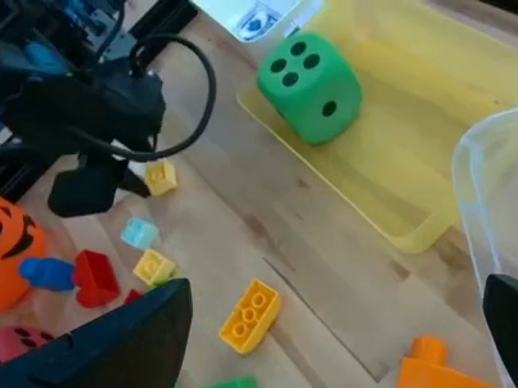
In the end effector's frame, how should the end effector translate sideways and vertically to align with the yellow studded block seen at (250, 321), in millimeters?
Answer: Left 64 mm, then down 159 mm
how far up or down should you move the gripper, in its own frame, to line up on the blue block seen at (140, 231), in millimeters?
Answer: Down 117 mm
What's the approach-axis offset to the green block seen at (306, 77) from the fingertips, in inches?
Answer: About 12.5 in
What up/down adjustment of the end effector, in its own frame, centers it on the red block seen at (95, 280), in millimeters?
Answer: Down 162 mm
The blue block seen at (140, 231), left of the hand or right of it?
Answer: Left
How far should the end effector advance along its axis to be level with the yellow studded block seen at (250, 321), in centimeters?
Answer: About 23.4 cm
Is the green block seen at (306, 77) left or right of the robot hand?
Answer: Left
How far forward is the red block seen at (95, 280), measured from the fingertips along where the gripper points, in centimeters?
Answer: About 32.0 cm
